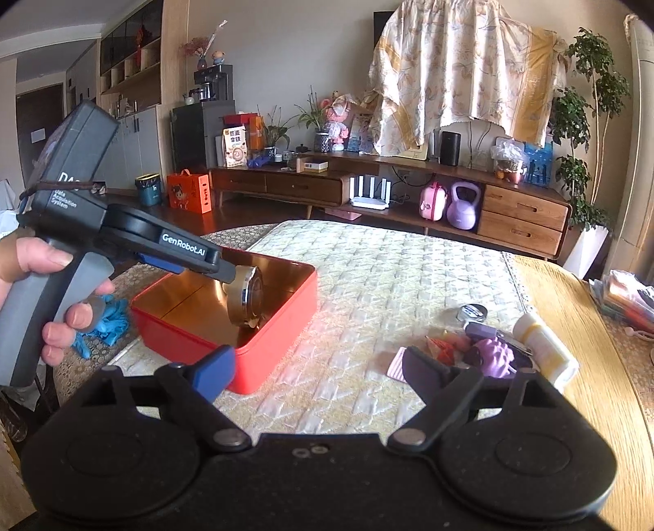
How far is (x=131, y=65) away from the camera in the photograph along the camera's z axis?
2264 mm

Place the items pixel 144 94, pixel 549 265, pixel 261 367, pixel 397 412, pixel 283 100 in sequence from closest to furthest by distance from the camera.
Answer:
pixel 397 412, pixel 261 367, pixel 549 265, pixel 283 100, pixel 144 94

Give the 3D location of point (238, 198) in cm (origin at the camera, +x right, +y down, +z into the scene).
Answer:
(-71.0, -69.0, 248.7)

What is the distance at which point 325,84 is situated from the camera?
1.826 metres

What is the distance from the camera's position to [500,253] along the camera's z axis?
23.03 inches

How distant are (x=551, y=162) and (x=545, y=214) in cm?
41.5

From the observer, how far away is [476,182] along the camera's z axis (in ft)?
4.729

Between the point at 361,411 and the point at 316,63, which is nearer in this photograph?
the point at 361,411

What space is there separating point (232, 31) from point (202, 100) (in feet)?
2.312

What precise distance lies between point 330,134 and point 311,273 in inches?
69.24

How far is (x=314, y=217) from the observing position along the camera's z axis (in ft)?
6.918

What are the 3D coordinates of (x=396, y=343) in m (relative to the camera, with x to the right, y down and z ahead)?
(0.093, 0.080, 0.363)

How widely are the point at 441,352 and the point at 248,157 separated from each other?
2323 millimetres

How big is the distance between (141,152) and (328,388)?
330.2cm

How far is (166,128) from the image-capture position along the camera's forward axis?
239.1cm

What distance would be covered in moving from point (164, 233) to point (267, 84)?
2417mm

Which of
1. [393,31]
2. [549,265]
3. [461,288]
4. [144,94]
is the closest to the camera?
[461,288]

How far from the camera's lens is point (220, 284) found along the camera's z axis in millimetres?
470

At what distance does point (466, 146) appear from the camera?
1635mm

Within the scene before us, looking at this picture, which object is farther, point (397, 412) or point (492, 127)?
point (492, 127)

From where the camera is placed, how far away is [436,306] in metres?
0.429

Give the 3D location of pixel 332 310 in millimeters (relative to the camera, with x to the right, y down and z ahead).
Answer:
(17, 44, 423)

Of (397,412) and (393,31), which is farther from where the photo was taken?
(393,31)
